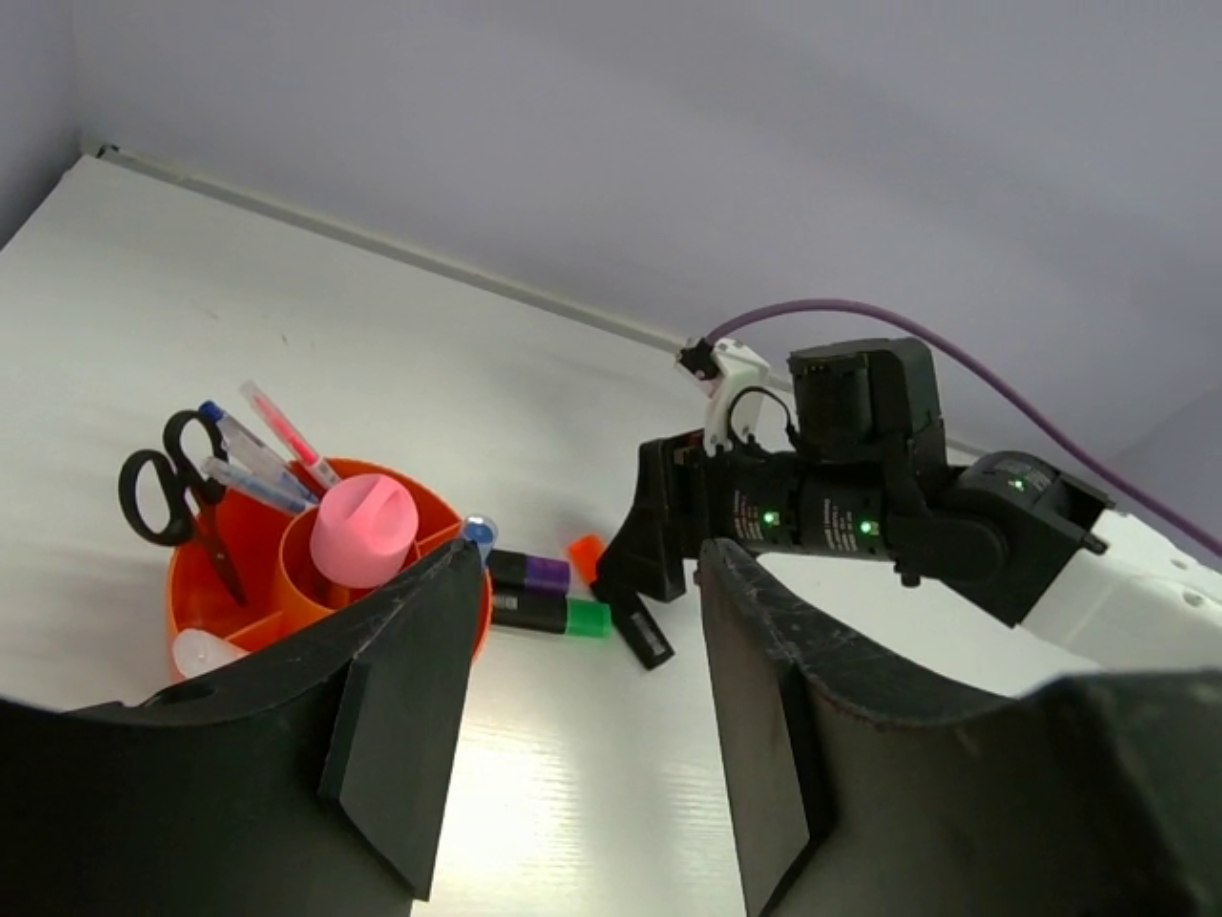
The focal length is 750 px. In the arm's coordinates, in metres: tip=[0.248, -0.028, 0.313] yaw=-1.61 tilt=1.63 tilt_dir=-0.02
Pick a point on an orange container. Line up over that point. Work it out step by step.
Orange container: at (291, 597)
Going straight down, the gripper lands at: (341, 896)
Offset right in the image ≈ -0.058 m
Offset up in the image ≈ 0.086 m
Image right, in the arm's axes = (cos(yaw), sin(yaw)) = (cos(-1.61), sin(-1.61)) = (-0.039, -0.999)
Image up, in the arm's axes = (-sin(yaw), cos(yaw)) = (0.999, -0.039)
Move = offset right × image right + offset up × image up = -0.058 × (-0.039, -0.999) + 0.086 × (0.999, -0.039) = (0.088, 0.055) m
Target = tip + move = (0.248, -0.028) + (0.088, 0.055) = (0.336, 0.027) m
Length of the move = √(0.088² + 0.055²) = 0.104 m
Lined up to begin with (within 0.02 m)? 0.104 ≥ 0.02, so no
